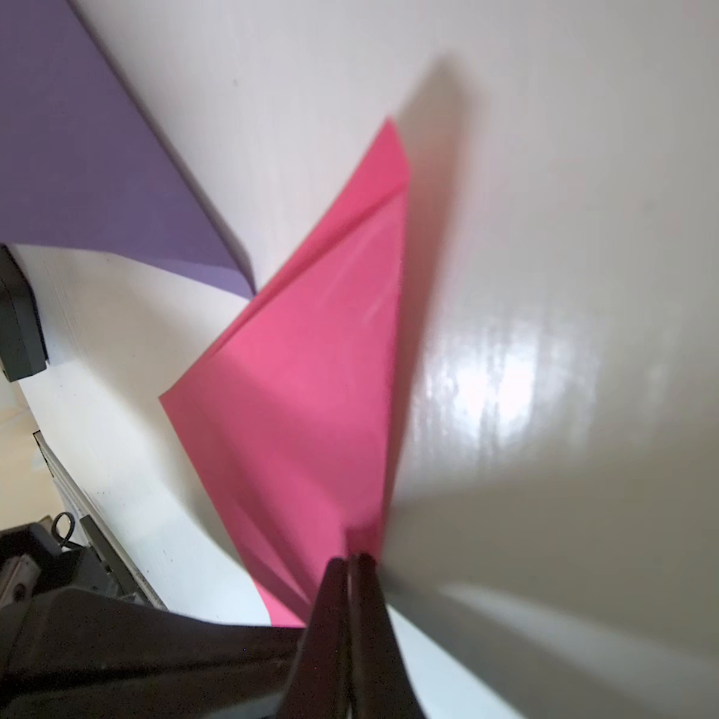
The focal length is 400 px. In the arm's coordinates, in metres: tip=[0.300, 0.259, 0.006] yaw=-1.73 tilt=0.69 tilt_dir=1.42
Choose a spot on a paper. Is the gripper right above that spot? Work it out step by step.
Paper: at (308, 387)
Spot straight below the gripper: (356, 571)
Error right in the picture ≈ -0.011 m
Error up in the picture ≈ 0.046 m
Picture right, in the arm's axes = (cos(yaw), sin(yaw)) = (cos(-1.73), sin(-1.73)) = (-0.159, -0.987)
Picture up, in the arm's axes = (-sin(yaw), cos(yaw)) = (0.987, -0.159)
Move = error right · picture right + error up · picture up = -0.011 · (-0.159, -0.987) + 0.046 · (0.987, -0.159) = (0.047, 0.004) m
Target = tip + move = (0.300, 0.259) + (0.047, 0.004) = (0.347, 0.263) m
Length of the move = √(0.047² + 0.004²) = 0.047 m
Lined up (within 0.02 m)? 0.047 ≥ 0.02, so no
